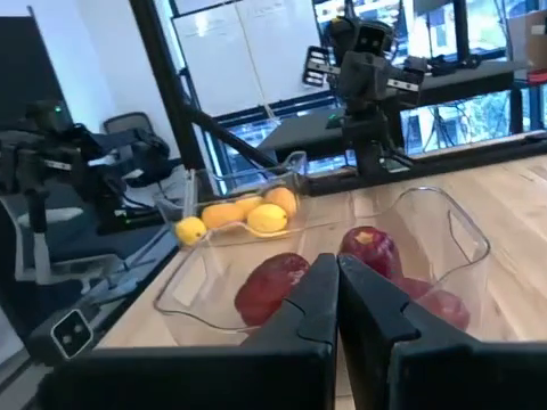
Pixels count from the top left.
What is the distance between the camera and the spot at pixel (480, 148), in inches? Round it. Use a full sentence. Looking through the camera, the spot at pixel (480, 148) is about 29 inches away.
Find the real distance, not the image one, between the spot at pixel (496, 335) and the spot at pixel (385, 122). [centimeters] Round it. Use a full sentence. The segment joining the spot at pixel (496, 335) and the spot at pixel (385, 122) has a length of 48 centimeters.
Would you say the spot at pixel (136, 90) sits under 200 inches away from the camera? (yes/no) yes
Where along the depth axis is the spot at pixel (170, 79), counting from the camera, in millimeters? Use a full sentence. The camera sees the spot at pixel (170, 79) at a depth of 733 millimeters.
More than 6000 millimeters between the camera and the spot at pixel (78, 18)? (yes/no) no
